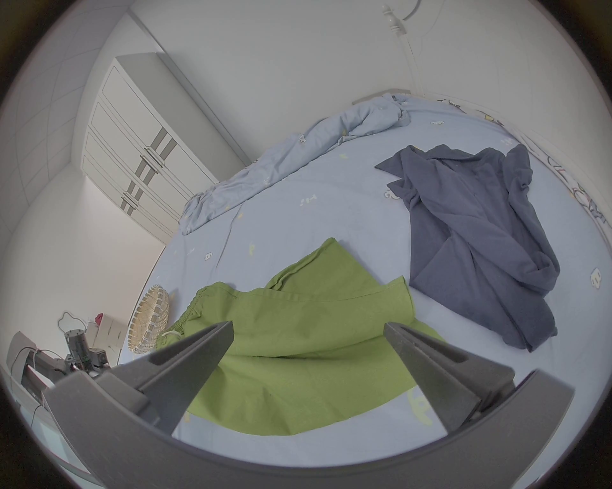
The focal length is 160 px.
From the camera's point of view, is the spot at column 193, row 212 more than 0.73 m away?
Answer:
yes
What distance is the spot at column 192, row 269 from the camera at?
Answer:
54.7 cm
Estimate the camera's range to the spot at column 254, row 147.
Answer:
146.1 cm
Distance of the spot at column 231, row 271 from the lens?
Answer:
41.4 cm
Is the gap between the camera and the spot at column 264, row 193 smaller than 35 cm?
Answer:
no
